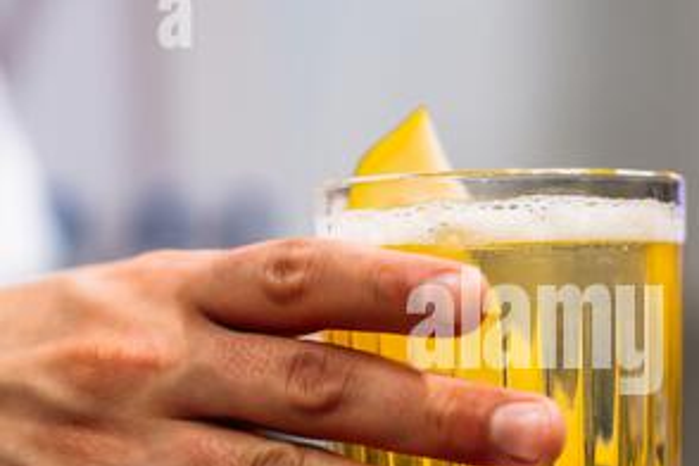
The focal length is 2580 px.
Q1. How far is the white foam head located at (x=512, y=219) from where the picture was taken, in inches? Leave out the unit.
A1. 22.6

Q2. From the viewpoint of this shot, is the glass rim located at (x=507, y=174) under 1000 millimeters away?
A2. Yep.

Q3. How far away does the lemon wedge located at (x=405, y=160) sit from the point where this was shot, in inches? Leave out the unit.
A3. 24.2

